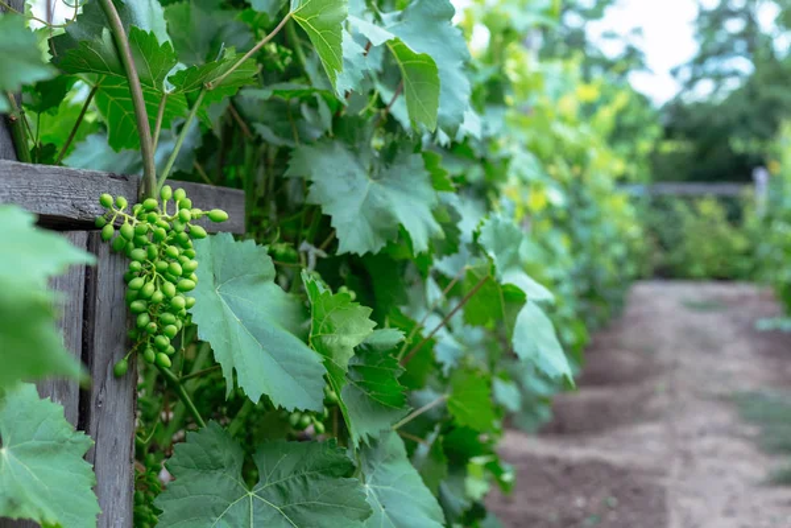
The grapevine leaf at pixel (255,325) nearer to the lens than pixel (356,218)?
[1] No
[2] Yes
2
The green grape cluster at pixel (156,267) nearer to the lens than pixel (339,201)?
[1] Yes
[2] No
1
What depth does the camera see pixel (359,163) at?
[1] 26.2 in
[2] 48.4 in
2
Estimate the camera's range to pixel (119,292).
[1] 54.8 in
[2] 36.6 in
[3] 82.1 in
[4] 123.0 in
2
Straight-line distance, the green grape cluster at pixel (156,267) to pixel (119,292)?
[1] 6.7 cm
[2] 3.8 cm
2
